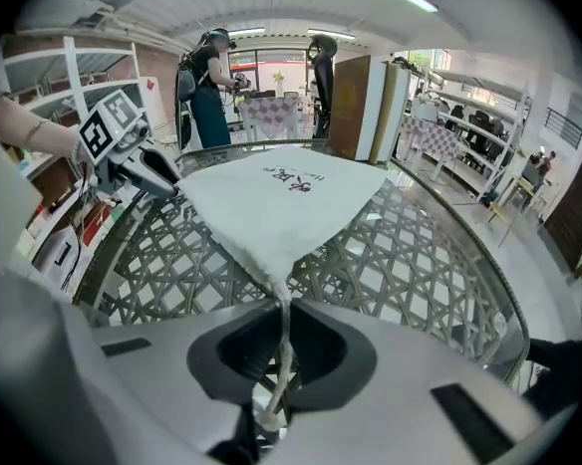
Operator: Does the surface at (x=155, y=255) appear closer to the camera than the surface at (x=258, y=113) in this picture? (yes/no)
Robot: yes
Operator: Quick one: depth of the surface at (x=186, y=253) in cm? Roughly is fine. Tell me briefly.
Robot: Roughly 17 centimeters.
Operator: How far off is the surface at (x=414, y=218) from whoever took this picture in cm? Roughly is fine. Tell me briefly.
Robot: Close to 20 centimeters.
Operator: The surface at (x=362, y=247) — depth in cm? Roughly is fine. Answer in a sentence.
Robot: I'd estimate 17 centimeters.
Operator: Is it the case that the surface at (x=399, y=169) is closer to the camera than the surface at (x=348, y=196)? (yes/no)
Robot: no
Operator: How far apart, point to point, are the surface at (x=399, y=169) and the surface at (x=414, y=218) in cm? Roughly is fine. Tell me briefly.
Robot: roughly 18 centimeters
